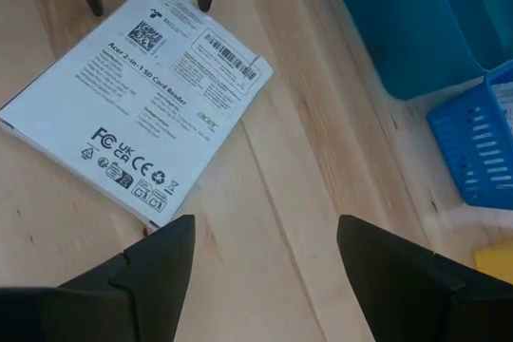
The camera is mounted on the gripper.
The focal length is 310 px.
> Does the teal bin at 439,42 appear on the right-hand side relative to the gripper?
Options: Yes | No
Yes
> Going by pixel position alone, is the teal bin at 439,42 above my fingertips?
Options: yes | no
yes
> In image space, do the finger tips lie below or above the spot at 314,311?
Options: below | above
above
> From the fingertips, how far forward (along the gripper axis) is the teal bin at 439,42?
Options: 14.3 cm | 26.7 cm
14.3 cm
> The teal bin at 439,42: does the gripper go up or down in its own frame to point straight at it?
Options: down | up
up
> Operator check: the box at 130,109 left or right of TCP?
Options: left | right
left
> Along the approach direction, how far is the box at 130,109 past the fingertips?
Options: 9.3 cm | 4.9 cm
4.9 cm
